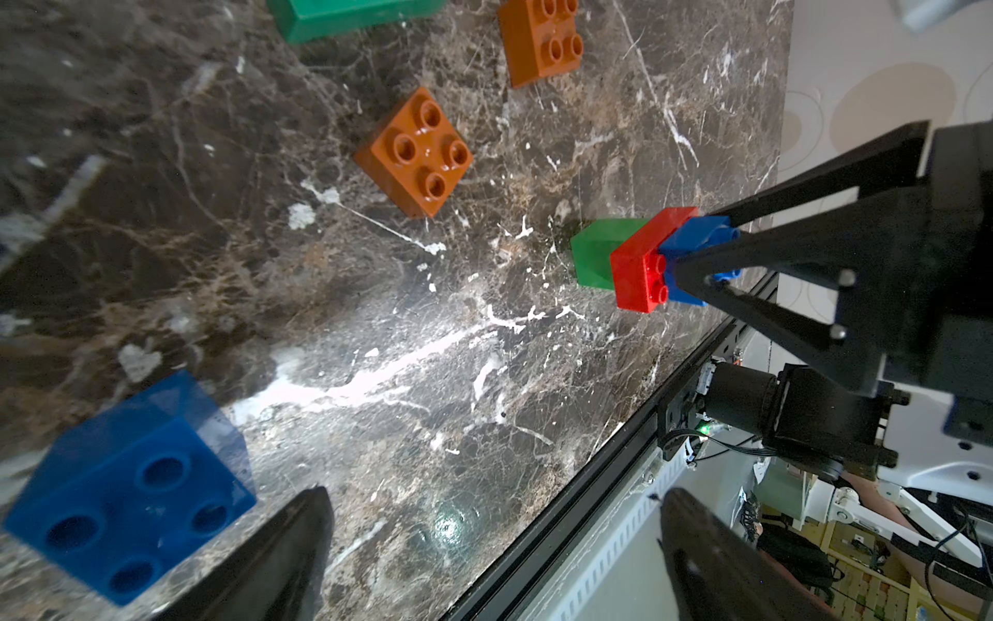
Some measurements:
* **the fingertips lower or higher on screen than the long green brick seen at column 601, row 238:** lower
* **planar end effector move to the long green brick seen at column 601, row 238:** 2.6 in right, 1.2 in up
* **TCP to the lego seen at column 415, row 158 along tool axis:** 2.8 in
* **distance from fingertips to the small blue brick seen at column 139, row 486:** 3.2 in
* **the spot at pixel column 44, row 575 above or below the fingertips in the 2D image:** below
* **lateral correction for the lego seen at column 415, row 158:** left
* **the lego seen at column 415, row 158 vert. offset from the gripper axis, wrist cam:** 3.0 in up
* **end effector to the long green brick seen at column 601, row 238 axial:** 5.6 in
